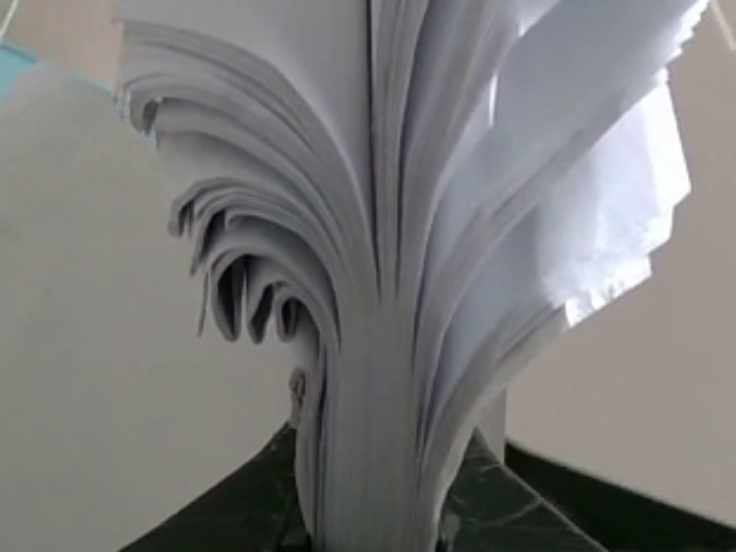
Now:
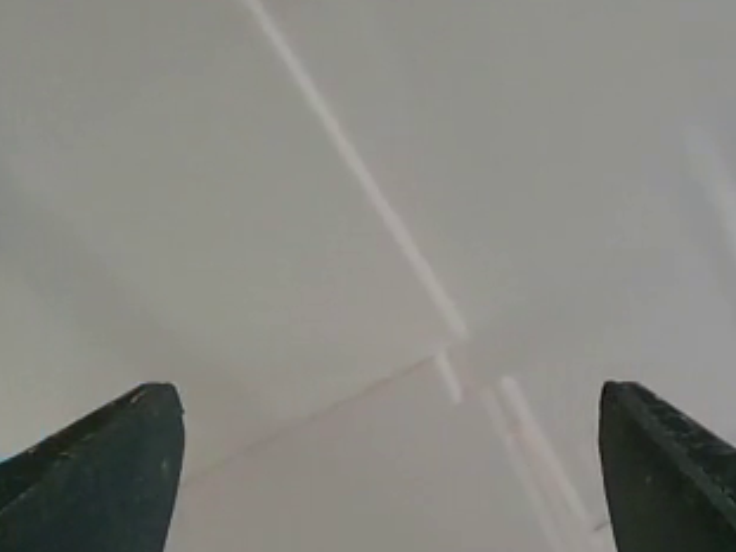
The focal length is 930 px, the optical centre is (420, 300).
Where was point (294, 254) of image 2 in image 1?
out of view
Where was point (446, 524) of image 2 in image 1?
[708, 205]
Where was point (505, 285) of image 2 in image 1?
out of view
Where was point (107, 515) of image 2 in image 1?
on the gripper
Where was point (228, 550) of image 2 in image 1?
hidden
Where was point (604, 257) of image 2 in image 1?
out of view
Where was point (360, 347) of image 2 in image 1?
out of view
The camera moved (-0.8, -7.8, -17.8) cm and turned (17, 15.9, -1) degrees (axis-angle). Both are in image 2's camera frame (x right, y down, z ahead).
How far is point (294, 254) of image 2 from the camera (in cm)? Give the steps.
In image 1: out of view, so can't triangulate
Depth by eye ≈ 91.2 cm
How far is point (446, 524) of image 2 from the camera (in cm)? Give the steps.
In image 1: (708, 205)
Lens distortion: small
Without the rotation = (708, 205) rotated by (-17, -15.9, 1) degrees = (441, 486)
Shift in y = 486 - 524 = -38 px
Pixels from centre = 486 - 300 = 186 px
Depth = (focal length × move down - pixels from centre × move ahead) / shift = (930 × (-7.8) - 186 × (-17.8)) / (-38) = (-7254 - (-3310.8)) / (-38) = -3943.2 / (-38) = 103.8 cm
